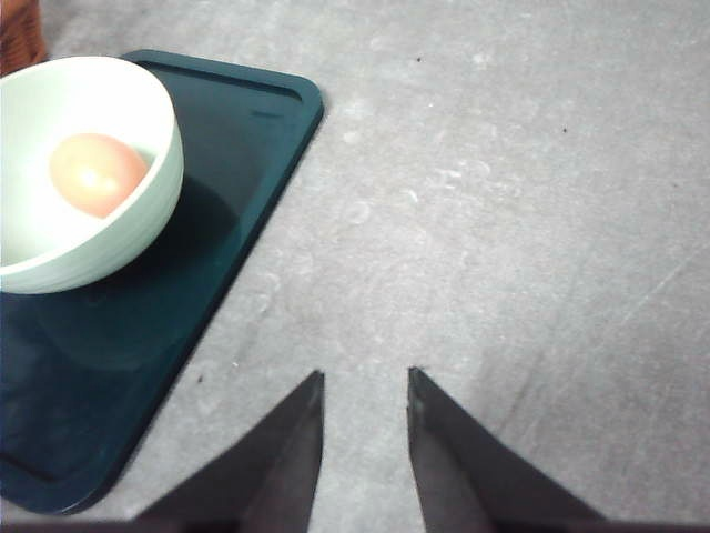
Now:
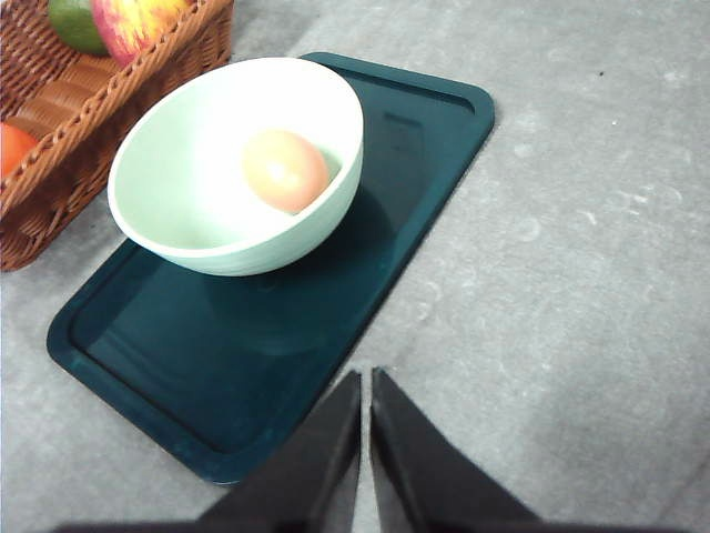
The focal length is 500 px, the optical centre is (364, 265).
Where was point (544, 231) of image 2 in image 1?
[373, 212]
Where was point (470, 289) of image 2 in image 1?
[308, 275]
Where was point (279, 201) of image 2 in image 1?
[90, 206]
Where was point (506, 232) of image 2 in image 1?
[339, 217]
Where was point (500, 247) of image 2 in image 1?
[334, 231]
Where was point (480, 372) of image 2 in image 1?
[319, 354]
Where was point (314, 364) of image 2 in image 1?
[150, 372]
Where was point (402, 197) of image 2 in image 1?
[236, 191]
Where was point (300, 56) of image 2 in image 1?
[122, 54]
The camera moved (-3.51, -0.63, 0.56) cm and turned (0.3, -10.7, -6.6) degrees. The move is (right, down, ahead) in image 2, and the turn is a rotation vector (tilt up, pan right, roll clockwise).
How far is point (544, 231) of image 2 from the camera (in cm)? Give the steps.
Match in image 1: (373, 212)
Lens distortion: small
With the camera's turn undone = (373, 212) rotated by (-0.3, 10.7, 6.6) degrees = (474, 220)
Parallax in x = 474 - 544 = -70 px
Pixels from centre = 474 - 364 = 110 px
Depth = (focal length * move right - pixels from centre * move ahead) / parallax = (500 * (-3.51) - 110 * 0.56) / (-70) = (-1755 - 61.6) / (-70) = -1816.6 / (-70) = 26.0 cm
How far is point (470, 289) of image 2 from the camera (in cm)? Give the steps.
Match in image 1: (308, 275)
Lens distortion: small
With the camera's turn undone = (308, 275) rotated by (-0.3, 10.7, 6.6) degrees = (401, 276)
Parallax in x = 401 - 470 = -69 px
Pixels from centre = 401 - 364 = 37 px
Depth = (focal length * move right - pixels from centre * move ahead) / parallax = (500 * (-3.51) - 37 * 0.56) / (-69) = (-1755 - 20.72) / (-69) = -1775.72 / (-69) = 25.7 cm
